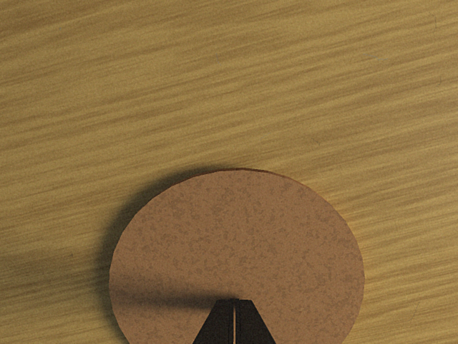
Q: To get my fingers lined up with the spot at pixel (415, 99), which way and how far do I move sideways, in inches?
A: I'd say 2.5 in right.
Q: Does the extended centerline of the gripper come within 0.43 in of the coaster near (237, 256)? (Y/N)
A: N.
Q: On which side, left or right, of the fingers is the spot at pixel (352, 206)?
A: Looks like right.
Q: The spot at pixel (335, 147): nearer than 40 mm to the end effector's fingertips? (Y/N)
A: N.
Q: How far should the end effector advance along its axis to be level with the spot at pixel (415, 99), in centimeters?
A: The spot at pixel (415, 99): 0.6 cm.
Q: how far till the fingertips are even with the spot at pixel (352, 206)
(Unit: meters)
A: Around 0.006 m to go.
